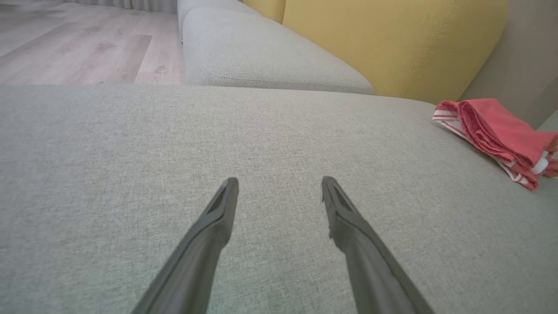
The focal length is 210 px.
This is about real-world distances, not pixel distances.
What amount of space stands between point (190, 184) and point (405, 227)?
0.181 metres

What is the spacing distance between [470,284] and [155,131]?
0.983ft

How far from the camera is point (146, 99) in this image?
0.257 m

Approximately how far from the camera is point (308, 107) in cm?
31.8

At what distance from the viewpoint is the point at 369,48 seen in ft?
2.441

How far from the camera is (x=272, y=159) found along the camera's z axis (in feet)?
0.671

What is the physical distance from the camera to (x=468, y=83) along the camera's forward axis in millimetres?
704

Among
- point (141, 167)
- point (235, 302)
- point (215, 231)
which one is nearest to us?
point (215, 231)

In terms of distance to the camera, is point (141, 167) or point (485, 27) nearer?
point (141, 167)

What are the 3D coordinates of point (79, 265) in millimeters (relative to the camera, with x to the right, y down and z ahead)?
(-110, 55, 112)

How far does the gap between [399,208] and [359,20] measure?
85.2 cm

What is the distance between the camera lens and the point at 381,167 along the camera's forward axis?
230 mm

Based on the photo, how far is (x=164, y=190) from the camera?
15.7 cm

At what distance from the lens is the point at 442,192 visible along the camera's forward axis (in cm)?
22.3

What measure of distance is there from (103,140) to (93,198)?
2.71 inches

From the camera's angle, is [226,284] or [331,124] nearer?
[226,284]

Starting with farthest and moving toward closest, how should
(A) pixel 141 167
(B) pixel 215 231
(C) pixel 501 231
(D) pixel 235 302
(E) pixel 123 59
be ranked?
1. (E) pixel 123 59
2. (C) pixel 501 231
3. (A) pixel 141 167
4. (D) pixel 235 302
5. (B) pixel 215 231

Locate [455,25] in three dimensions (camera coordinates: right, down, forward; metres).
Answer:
(0.468, -0.376, 0.537)

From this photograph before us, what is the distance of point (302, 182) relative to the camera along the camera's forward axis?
190 millimetres

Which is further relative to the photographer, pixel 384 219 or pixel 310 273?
pixel 384 219

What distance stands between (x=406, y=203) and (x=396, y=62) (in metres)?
0.631

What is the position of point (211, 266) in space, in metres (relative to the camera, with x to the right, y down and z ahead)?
(-0.024, 0.035, 0.073)

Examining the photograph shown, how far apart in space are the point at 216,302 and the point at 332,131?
219 mm
